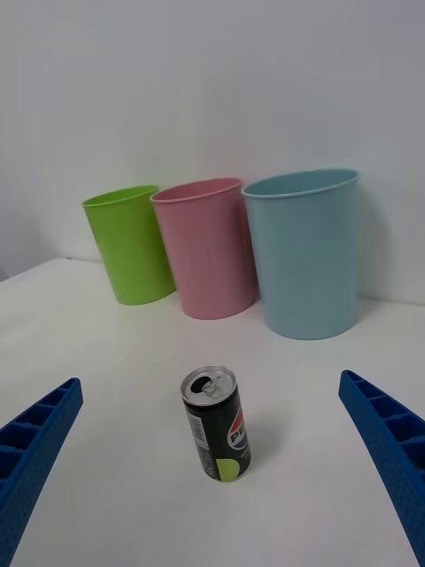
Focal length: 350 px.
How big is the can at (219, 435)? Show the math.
Actual span ≈ 11.4 cm
Endpoints: (204, 366), (229, 481)
Span in pixels = √((229 − 204)² + (481 − 366)²) = 118 px
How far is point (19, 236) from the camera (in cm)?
126.9
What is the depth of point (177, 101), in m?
0.647
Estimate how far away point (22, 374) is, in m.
0.579
